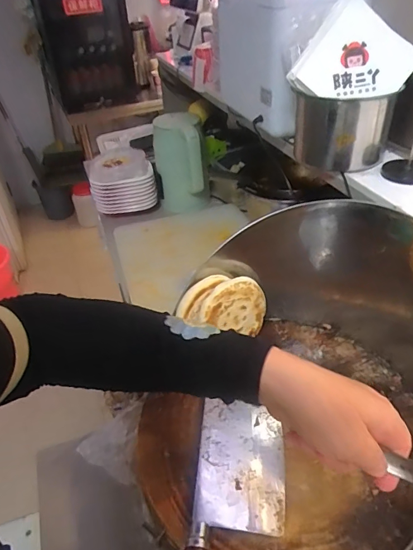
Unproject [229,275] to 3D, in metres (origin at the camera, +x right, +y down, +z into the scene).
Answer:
(0.035, 0.000, 0.623)

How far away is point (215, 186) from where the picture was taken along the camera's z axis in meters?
1.15

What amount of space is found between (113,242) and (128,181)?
166 mm

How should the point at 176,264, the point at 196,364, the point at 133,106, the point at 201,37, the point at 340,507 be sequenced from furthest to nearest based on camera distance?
the point at 133,106 > the point at 201,37 > the point at 176,264 > the point at 340,507 > the point at 196,364

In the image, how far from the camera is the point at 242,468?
501 millimetres

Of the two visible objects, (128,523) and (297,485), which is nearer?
(297,485)

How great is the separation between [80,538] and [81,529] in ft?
0.03

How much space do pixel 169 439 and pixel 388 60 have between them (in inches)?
23.09

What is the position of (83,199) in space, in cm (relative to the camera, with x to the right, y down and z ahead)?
(-70.5, -43.5, 240.2)

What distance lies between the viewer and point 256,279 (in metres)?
0.63

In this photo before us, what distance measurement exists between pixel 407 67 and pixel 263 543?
0.62m

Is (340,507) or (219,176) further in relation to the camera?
(219,176)

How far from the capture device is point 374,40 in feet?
1.83

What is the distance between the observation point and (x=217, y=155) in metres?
1.22

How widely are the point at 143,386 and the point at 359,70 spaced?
50.6 centimetres

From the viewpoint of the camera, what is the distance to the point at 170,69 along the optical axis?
1.25 meters

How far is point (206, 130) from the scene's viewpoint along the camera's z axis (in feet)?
4.66

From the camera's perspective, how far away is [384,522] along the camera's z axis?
1.477 feet

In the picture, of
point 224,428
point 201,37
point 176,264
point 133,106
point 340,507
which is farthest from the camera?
point 133,106

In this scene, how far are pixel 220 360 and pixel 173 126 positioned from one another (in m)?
0.84

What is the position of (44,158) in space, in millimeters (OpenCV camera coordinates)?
(-856, -617, 2203)

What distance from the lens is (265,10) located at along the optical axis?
0.61m

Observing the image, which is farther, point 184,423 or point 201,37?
point 201,37
